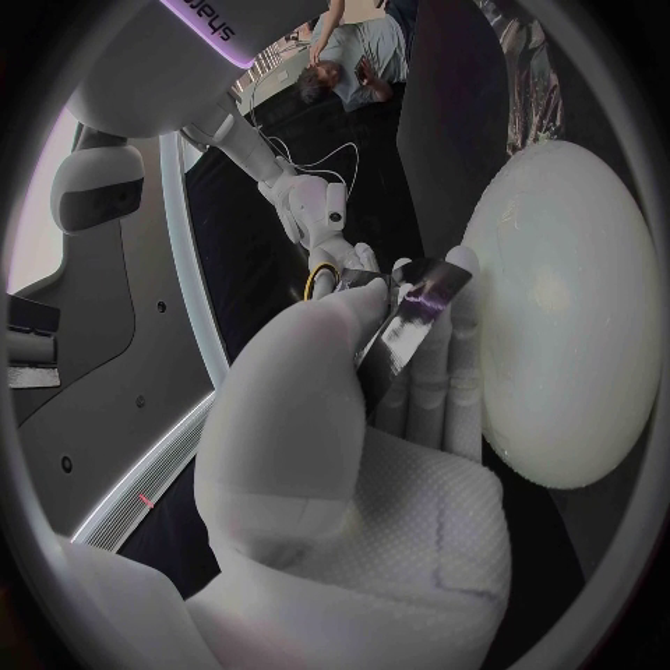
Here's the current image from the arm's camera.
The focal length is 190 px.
- checking depth order, pixel (x=218, y=196) or pixel (x=394, y=145) nearer the camera?
a) pixel (x=218, y=196)
b) pixel (x=394, y=145)
- b
- Compute the depth of pixel (x=226, y=194) in camera coordinates.
a) 4.0ft
b) 6.8ft
c) 2.4ft
- a
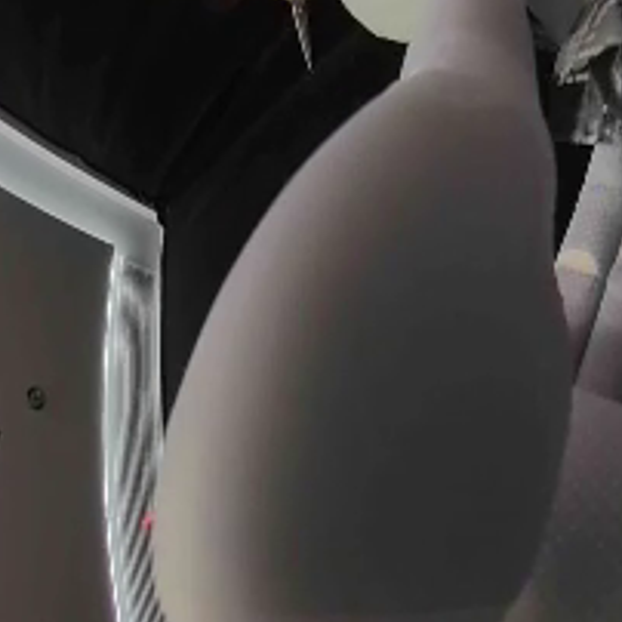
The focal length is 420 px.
- checking depth order, pixel (x=149, y=266) or pixel (x=186, y=13) nearer the camera?
a) pixel (x=186, y=13)
b) pixel (x=149, y=266)
- a
- Compute the depth of pixel (x=235, y=198) in camera coordinates.
a) 5.2ft
b) 3.7ft
c) 2.6ft
- a
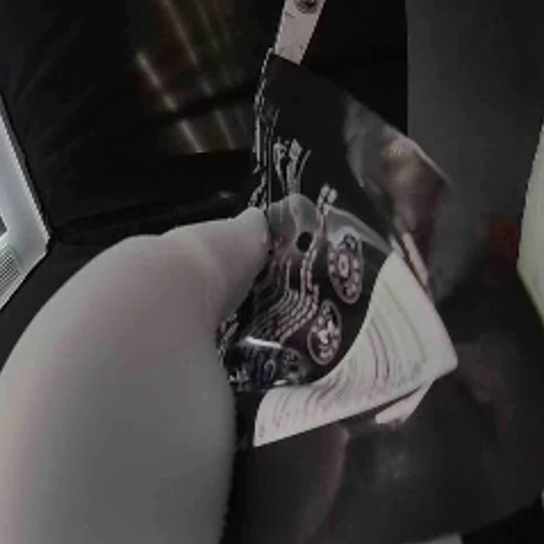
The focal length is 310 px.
- checking depth order, pixel (x=19, y=117) or pixel (x=440, y=101) nearer the camera?
a) pixel (x=19, y=117)
b) pixel (x=440, y=101)
- b
- Compute the depth of pixel (x=73, y=51) in camera coordinates.
a) 3.4ft
b) 9.0ft
c) 5.5ft
d) 14.7ft
- a
